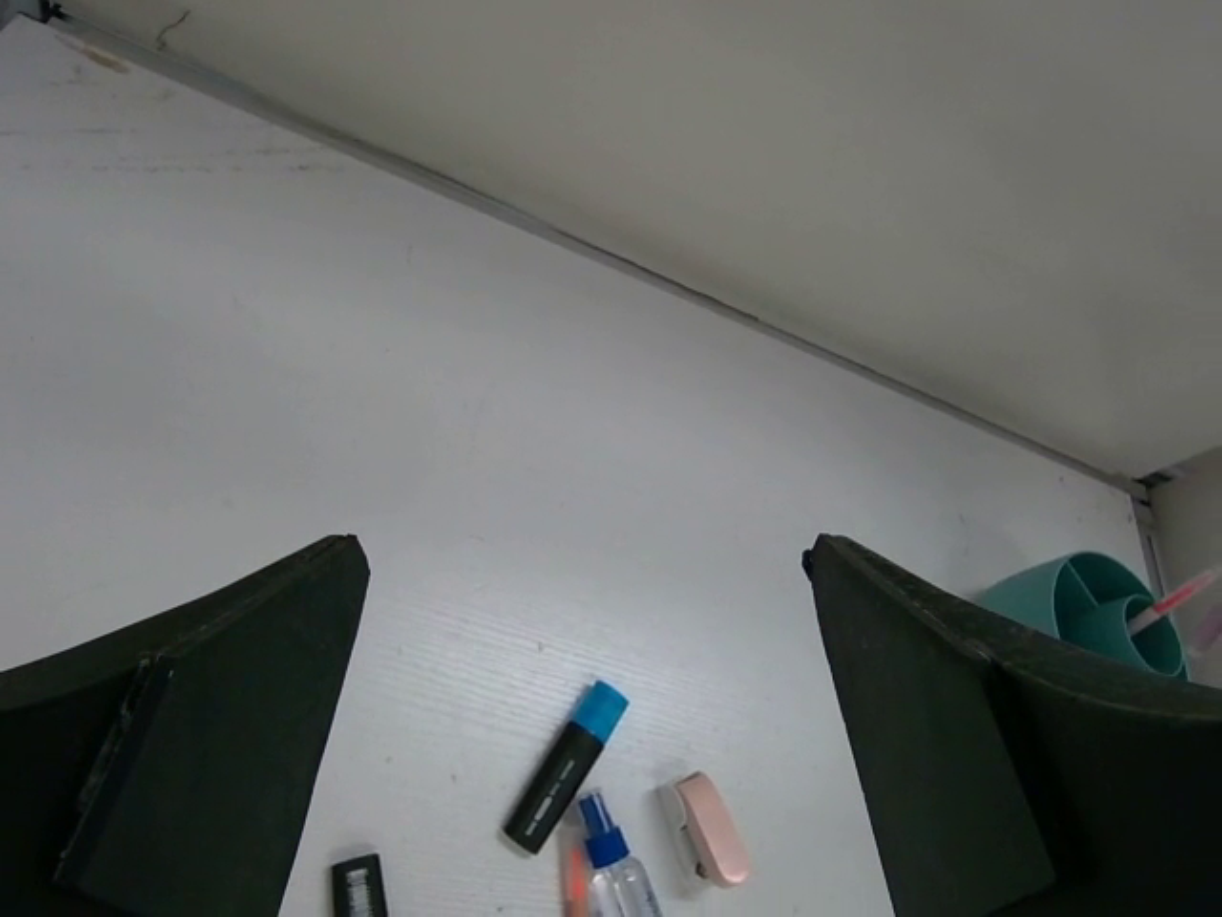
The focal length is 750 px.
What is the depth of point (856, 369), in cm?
72.7
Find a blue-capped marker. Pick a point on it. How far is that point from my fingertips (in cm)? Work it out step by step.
Where the fingertips would meet: pixel (586, 550), depth ~ 14.9 cm
Blue-capped marker: pixel (575, 753), depth ~ 44.6 cm
Forward = object depth - fingertip depth = 44.6 - 14.9 = 29.7 cm
Right of the fingertips ~ -1.9 cm
Down from the fingertips ~ 15.4 cm
Straight-line distance = sqrt(forward**2 + right**2 + down**2) = sqrt(29.7**2 + (-1.9)**2 + 15.4**2) = 33.5 cm
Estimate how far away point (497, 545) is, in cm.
49.7
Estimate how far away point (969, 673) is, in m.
0.085
